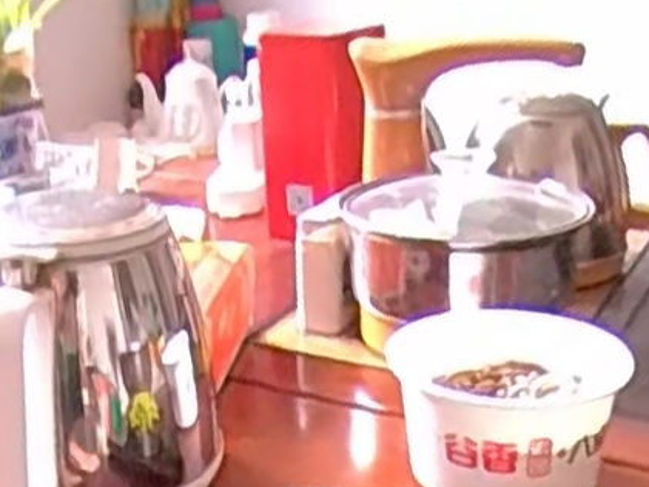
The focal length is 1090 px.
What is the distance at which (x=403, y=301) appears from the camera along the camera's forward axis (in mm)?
726

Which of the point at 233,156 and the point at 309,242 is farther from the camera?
the point at 233,156

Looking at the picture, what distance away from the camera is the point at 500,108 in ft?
3.011

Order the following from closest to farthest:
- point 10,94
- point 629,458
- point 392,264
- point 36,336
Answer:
point 36,336
point 629,458
point 392,264
point 10,94

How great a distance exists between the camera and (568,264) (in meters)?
0.704

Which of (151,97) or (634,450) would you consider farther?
(151,97)

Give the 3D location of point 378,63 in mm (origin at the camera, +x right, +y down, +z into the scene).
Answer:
(38, -128, 787)

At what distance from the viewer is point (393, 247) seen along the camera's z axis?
692 mm

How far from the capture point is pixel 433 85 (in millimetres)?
827

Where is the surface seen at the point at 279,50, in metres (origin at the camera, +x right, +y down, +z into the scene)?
(-0.037, -0.159, 0.899)

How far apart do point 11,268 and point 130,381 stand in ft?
0.520

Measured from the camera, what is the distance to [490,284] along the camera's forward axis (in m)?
0.701

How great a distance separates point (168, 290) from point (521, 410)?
22.4 cm

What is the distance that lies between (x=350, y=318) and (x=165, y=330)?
0.522 feet

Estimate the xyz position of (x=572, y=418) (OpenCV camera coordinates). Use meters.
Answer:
(0.115, 0.081, 0.518)

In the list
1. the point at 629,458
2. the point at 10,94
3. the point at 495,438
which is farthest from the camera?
the point at 10,94

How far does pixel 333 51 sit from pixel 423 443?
443mm

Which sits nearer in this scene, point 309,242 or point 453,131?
point 309,242

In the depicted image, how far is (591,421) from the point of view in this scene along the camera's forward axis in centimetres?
52.2

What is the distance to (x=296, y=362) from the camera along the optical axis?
2.391 ft

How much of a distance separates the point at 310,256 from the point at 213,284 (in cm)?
9.6

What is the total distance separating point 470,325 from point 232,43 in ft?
5.701

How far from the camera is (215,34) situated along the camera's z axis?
7.309 feet
